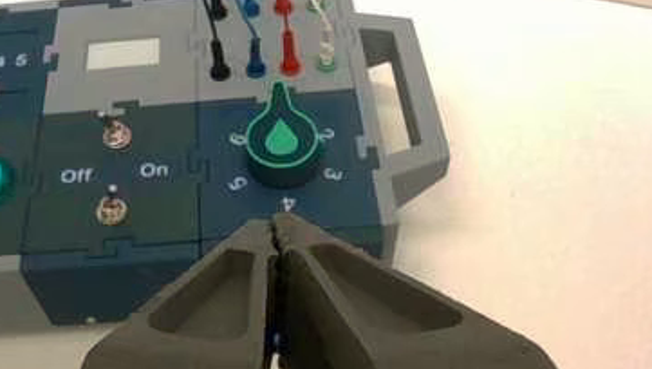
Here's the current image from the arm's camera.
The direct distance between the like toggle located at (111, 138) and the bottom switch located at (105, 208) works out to 2.0 inches.
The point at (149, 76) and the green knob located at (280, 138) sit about 4.2 inches from each other.
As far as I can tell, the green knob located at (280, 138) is 17.3 inches from the camera.
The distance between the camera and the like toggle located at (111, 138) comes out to 17.8 inches.
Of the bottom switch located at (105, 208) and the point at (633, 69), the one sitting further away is the point at (633, 69).
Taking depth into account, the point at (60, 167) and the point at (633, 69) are 16.9 inches apart.
